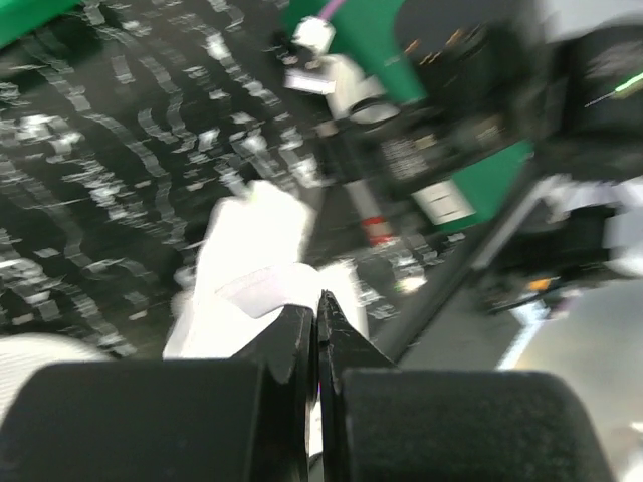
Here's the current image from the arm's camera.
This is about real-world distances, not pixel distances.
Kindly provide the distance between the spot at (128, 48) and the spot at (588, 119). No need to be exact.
Approximately 40 cm.
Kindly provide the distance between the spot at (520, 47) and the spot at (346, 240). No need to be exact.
Approximately 17 cm.
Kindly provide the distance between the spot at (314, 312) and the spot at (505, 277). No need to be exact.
Approximately 49 cm.
